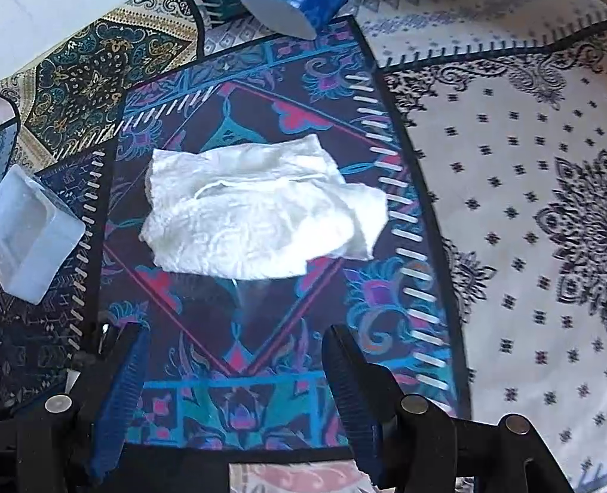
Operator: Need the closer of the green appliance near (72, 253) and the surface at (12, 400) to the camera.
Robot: Not in view.
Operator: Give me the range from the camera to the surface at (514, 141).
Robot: Approximately 17.7 cm.
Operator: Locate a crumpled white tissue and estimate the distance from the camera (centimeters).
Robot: (256, 211), 13.2 cm
